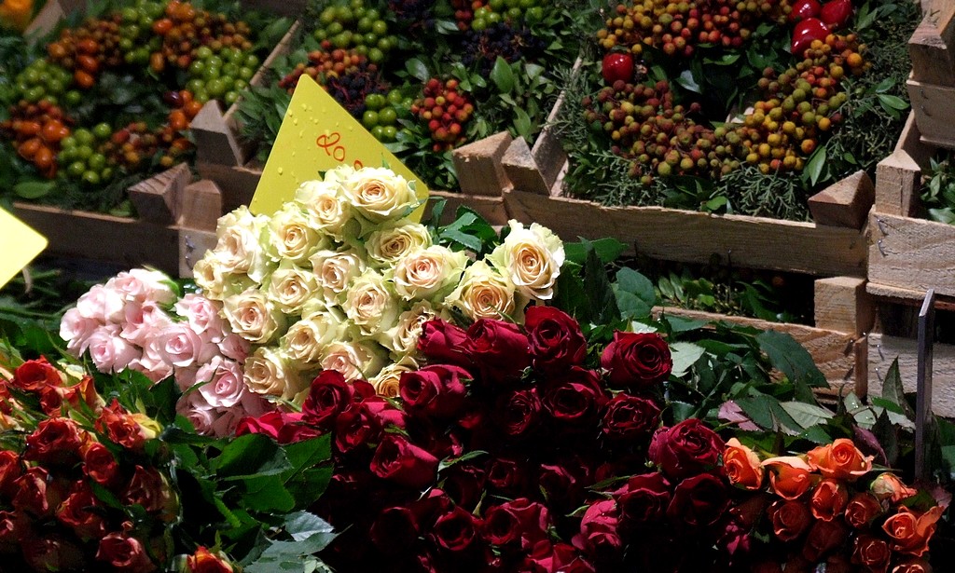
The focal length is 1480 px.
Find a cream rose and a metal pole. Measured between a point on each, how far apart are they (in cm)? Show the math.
Cream rose: pixel (530, 259), depth ≈ 113.4 cm
Metal pole: pixel (924, 386), depth ≈ 97.8 cm
Offset in the image plane ≈ 26.9 cm
Depth offset = 113.4 - 97.8 = 15.6 cm
Distance = sqrt(offset in the image plane^2 + depth offset^2) = sqrt(26.9^2 + 15.6^2) = 31.1 cm
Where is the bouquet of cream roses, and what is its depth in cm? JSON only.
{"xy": [357, 281], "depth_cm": 116.0}
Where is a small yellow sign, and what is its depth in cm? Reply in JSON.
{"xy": [320, 148], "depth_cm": 132.5}
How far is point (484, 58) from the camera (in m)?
1.92
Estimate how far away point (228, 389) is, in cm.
118.6
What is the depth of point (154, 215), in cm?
182.4
